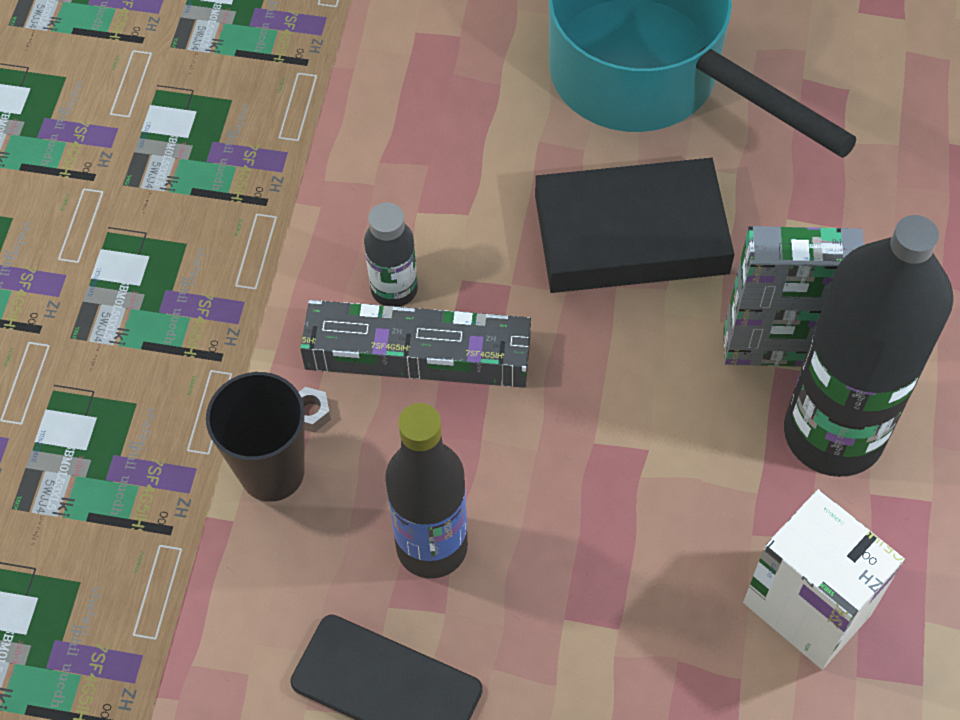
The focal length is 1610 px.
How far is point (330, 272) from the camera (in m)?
1.467
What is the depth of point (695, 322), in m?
1.438
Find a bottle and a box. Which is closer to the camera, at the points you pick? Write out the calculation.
Bottle: at (390, 256), depth ≈ 137.6 cm
Box: at (821, 578), depth ≈ 118.8 cm
Depths: 118.8 < 137.6
Closer: box
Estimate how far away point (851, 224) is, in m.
1.486
